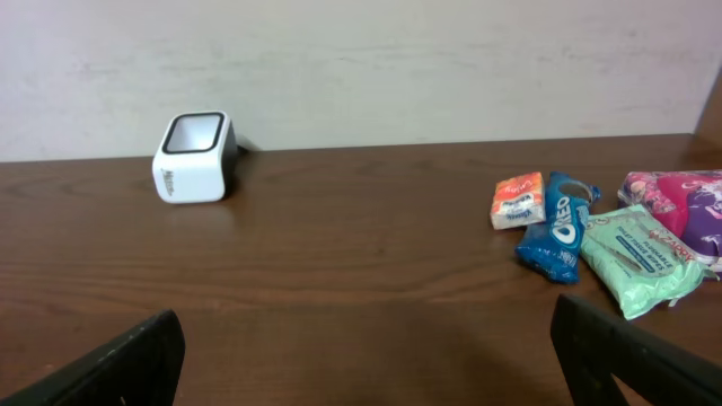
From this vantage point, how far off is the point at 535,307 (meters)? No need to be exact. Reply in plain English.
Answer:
It's 0.31 metres away.
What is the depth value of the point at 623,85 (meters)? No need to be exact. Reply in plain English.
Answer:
Maybe 0.57 metres.
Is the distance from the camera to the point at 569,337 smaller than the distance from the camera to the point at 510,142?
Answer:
yes
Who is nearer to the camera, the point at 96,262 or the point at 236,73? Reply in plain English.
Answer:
It's the point at 96,262.
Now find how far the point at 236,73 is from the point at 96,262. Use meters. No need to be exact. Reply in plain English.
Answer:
They're about 0.32 metres apart.
